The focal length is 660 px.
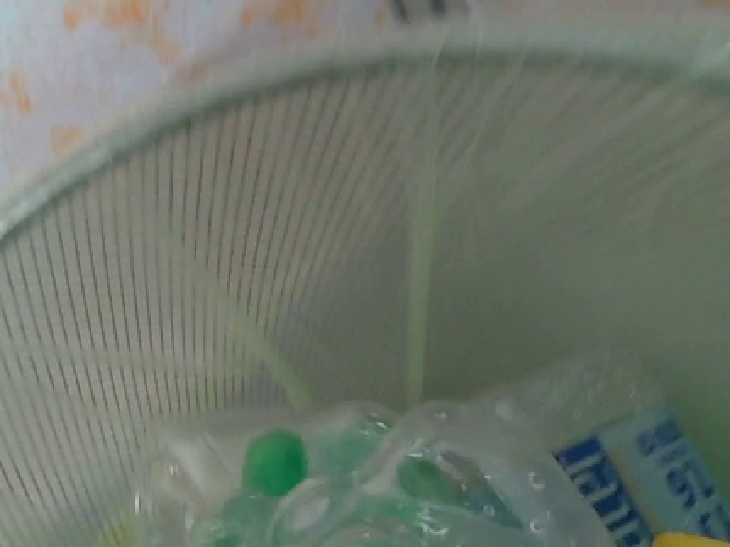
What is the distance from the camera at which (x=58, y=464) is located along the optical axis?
18.3 cm

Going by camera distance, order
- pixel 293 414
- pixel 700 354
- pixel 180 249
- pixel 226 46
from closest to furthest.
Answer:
pixel 700 354 → pixel 180 249 → pixel 293 414 → pixel 226 46

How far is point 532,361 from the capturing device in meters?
0.209

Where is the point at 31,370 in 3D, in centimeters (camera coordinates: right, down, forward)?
(-8.8, 2.5, 16.7)

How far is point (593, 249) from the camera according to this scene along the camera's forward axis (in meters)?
0.145

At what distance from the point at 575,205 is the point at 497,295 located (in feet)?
0.168

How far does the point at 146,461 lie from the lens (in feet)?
0.681

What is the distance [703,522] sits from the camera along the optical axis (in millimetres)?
164

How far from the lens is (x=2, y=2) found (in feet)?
0.946

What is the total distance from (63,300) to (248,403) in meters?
0.081

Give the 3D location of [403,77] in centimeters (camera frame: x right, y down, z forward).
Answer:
(0.7, -3.7, 13.0)

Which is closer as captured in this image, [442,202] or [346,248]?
[442,202]

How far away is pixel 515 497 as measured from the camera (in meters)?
0.147

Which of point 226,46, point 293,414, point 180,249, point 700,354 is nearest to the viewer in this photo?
point 700,354

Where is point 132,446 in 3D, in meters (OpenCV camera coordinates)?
(-0.074, 0.055, 0.201)

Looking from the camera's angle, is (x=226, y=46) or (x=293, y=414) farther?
(x=226, y=46)

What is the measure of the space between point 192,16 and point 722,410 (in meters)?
0.303

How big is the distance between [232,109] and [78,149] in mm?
38

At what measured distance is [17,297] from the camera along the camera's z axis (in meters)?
0.157

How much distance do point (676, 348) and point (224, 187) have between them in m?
0.111

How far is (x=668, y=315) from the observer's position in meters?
0.146

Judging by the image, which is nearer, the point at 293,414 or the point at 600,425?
the point at 600,425
